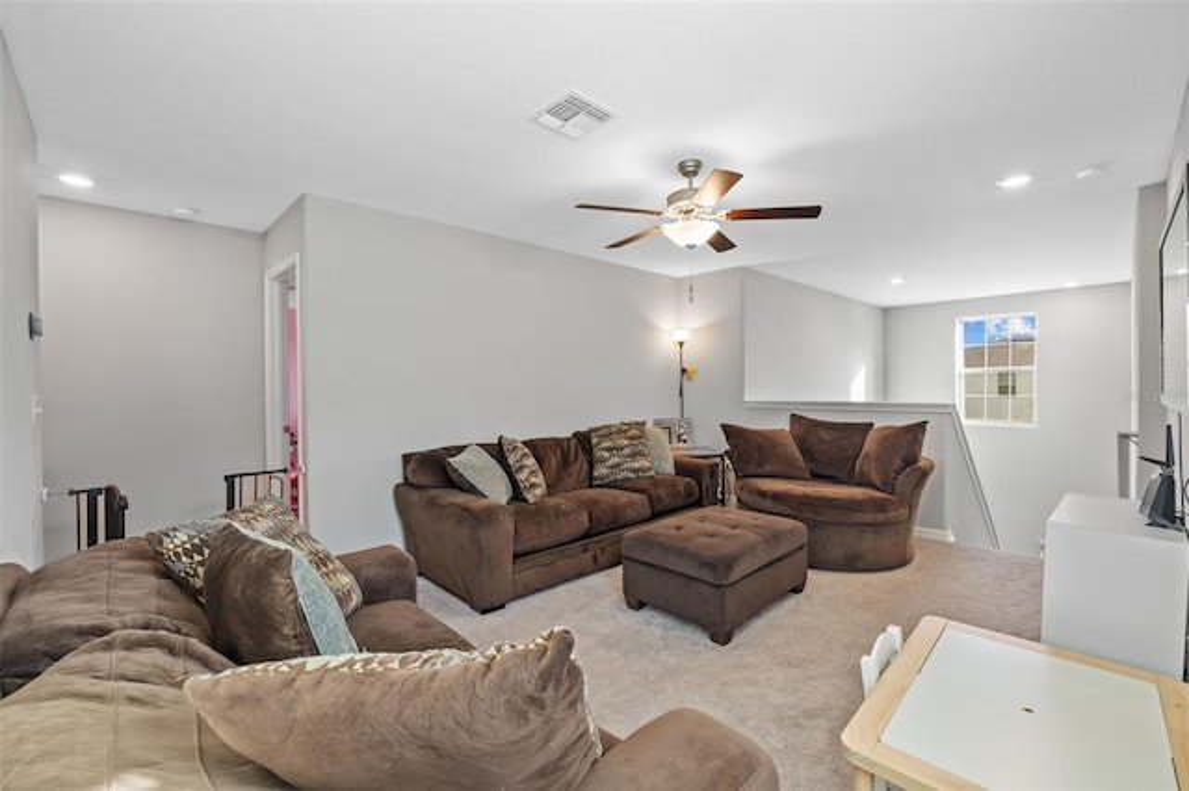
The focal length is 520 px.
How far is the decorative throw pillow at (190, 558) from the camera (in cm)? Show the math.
Edge pixels: (201, 519), (201, 602)
True size ≈ 23.7 cm
Apparent size = 602 - 519 = 83 px
Distance = focal length * true size / apparent size = 520 * 23.7 / 83 = 148.5 cm
